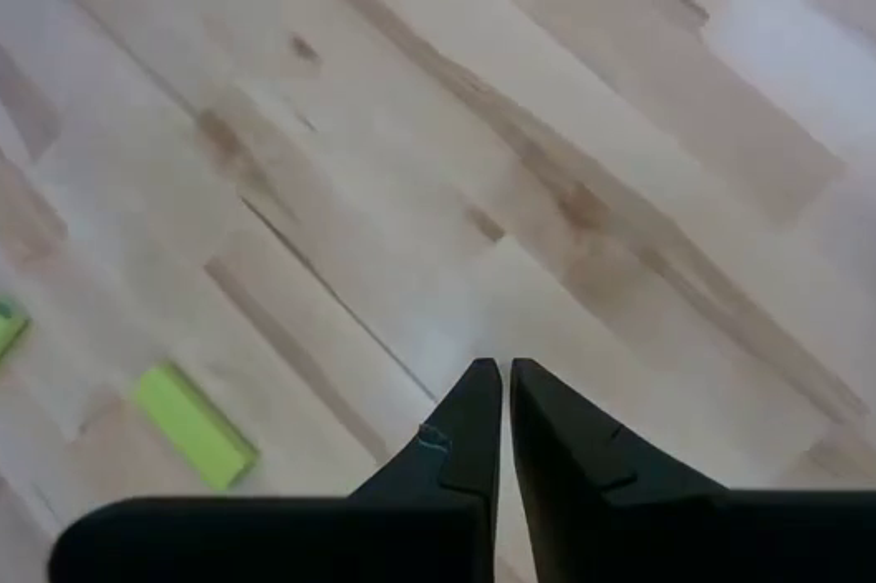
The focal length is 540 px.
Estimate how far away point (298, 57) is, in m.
0.299
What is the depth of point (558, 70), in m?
0.274
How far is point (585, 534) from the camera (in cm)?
6.6
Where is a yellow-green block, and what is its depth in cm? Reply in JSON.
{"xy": [194, 424], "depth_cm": 28.5}
